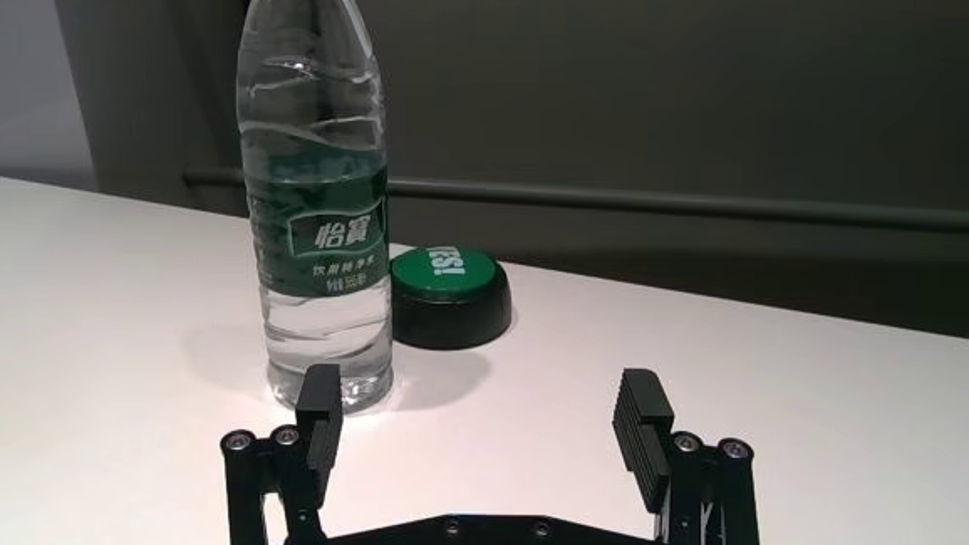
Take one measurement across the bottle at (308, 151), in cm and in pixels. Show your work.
True span ≈ 5.6 cm
Opposite edges: (242, 155), (383, 148)
Span in the image = sqrt((383 - 242)^2 + (155 - 148)^2) = 141 px
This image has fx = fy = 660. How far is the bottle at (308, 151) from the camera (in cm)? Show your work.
Depth = focal length * true span / span in the image = 660 * 5.6 / 141 = 26.2 cm
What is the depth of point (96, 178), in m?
0.620
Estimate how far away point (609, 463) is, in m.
0.291
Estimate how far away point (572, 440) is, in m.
0.306
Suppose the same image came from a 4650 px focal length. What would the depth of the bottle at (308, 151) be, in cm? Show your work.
Depth = focal length * true span / span in the image = 4650 * 5.6 / 141 = 184.7 cm
